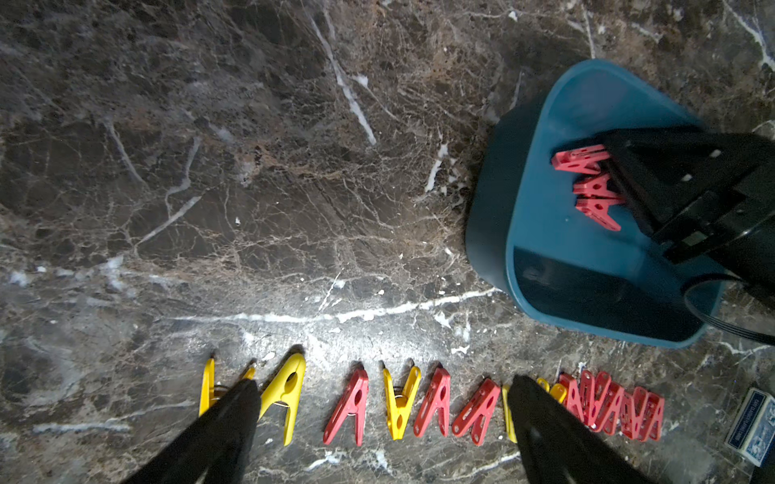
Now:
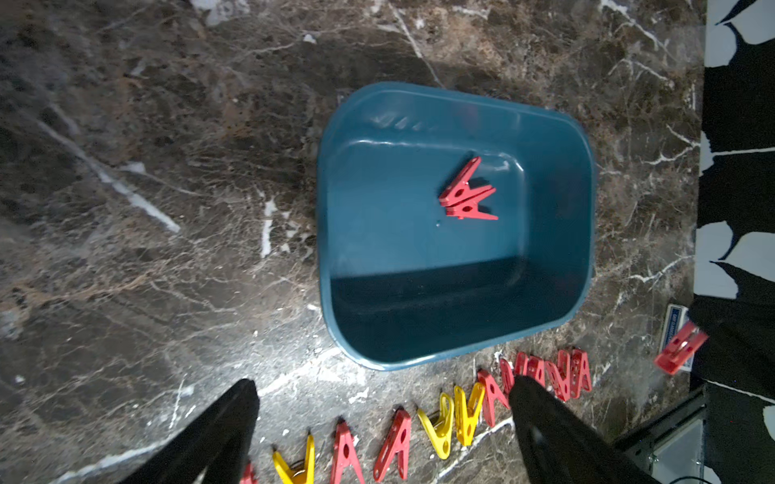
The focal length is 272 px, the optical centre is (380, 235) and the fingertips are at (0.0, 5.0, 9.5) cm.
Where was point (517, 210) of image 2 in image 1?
[636, 232]
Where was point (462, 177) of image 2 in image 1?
[604, 178]
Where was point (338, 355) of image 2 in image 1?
[456, 303]
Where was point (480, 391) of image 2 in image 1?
[560, 392]
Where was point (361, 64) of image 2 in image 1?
[546, 51]
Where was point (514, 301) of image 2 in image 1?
[614, 312]
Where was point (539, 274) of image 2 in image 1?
[644, 298]
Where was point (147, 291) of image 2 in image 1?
[339, 185]
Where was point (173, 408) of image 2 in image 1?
[326, 294]
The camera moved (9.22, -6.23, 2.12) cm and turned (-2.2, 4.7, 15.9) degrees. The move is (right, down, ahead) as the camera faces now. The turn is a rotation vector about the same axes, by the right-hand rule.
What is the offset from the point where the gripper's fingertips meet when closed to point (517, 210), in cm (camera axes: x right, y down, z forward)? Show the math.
Match in image 1: (636, 232)
Lens distortion: small
Corrected for the turn = (636, 232) rotated by (2.2, -4.7, -15.9) degrees = (587, 159)
Shift in x = 587 - 517 = 70 px
Pixels from centre = 587 - 380 = 207 px
Depth = (focal length * move right - pixels from centre * move ahead) / shift = (272 * 9.22 - 207 * 2.12) / 70 = (2507.84 - 438.84) / 70 = 2069 / 70 = 29.6 cm
Right of the camera: about 14.9 cm
Down from the camera: about -2.5 cm
From the fingertips = (right, down, depth) - fingertips = (14.9, -2.5, 29.6) - (0.0, 5.0, 9.5) = (14.9, -7.5, 20.1) cm
If I closed now, would that point be between the fingertips? no
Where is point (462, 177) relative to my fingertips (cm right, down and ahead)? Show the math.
Match in image 1: (604, 178)
Lens distortion: small
Corrected for the turn = (604, 178) rotated by (2.2, -4.7, -15.9) degrees = (548, 117)
Shift in x = 548 - 462 = 86 px
Pixels from centre = 548 - 380 = 168 px
Depth = (focal length * move right - pixels from centre * move ahead) / shift = (272 * 9.22 - 168 * 2.12) / 86 = (2507.84 - 356.16) / 86 = 2151.68 / 86 = 25.0 cm
Right of the camera: about 7.5 cm
Down from the camera: about -5.0 cm
From the fingertips = (right, down, depth) - fingertips = (7.5, -5.0, 25.0) - (0.0, 5.0, 9.5) = (7.5, -10.0, 15.5) cm
If I closed now, would that point be between the fingertips? no
